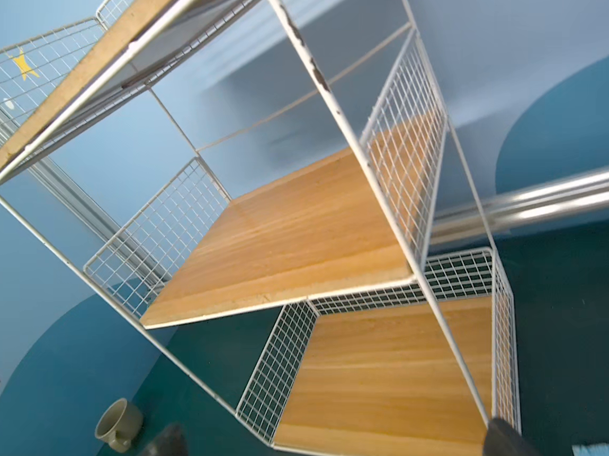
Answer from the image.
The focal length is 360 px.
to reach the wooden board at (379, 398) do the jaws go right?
yes
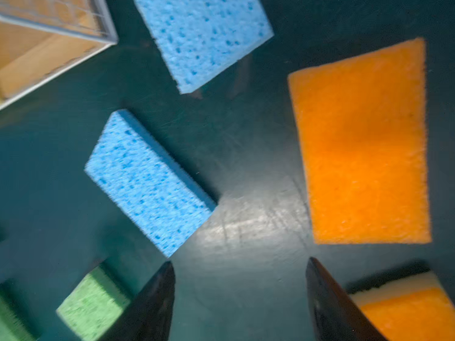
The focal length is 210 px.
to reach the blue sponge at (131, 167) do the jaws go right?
no
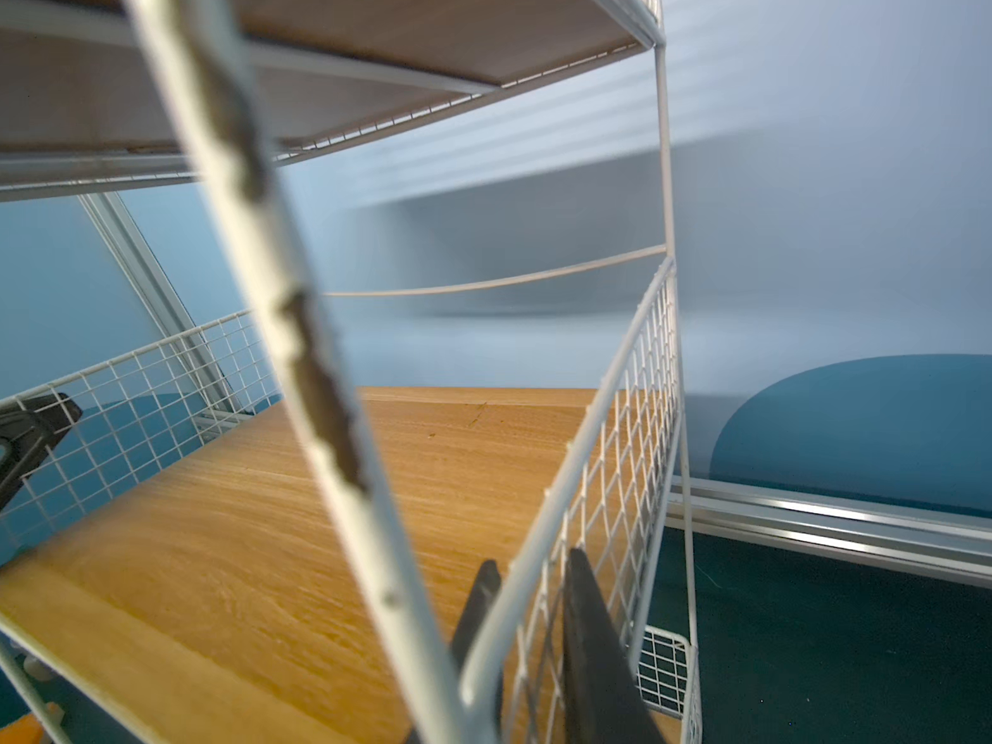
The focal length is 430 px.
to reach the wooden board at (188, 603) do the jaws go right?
no
